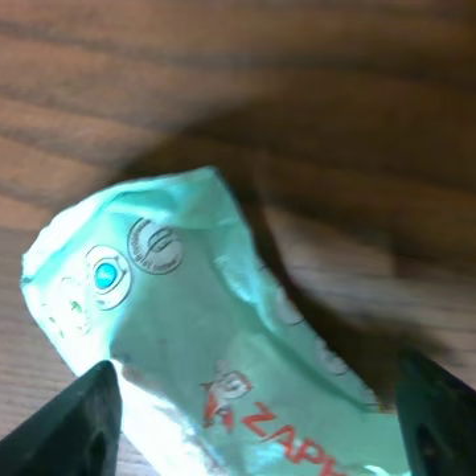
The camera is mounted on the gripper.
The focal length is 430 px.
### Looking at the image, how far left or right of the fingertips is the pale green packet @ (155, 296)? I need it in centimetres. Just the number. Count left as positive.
2.0

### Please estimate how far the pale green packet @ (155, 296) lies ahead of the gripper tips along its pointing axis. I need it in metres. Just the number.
0.010

